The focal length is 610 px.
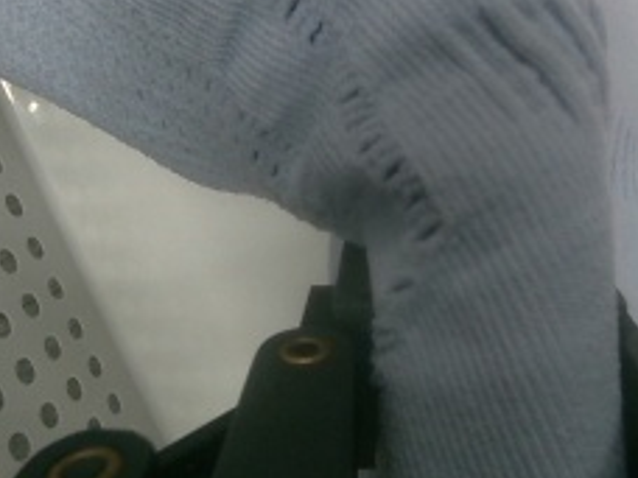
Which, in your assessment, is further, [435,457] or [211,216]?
[211,216]

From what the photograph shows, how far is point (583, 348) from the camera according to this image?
0.069 metres

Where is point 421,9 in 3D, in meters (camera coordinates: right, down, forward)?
(0.012, -0.027, 0.071)

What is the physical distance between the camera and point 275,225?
22.8 cm

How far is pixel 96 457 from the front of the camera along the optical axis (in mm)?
64

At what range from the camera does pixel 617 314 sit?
73 mm

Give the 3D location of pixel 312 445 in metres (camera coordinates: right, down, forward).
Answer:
(-0.001, 0.020, 0.061)

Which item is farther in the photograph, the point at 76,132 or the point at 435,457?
the point at 76,132

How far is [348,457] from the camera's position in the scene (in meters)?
0.059

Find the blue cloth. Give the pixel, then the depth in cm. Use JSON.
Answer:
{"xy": [471, 163], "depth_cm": 7.0}

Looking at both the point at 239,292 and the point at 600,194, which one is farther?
the point at 239,292

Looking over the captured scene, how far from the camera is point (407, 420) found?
74 mm

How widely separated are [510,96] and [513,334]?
0.028m

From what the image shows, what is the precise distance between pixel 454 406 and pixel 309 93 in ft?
0.141

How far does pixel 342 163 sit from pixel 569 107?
2.9cm

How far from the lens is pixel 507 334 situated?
69 millimetres

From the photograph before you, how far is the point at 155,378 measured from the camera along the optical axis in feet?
0.792
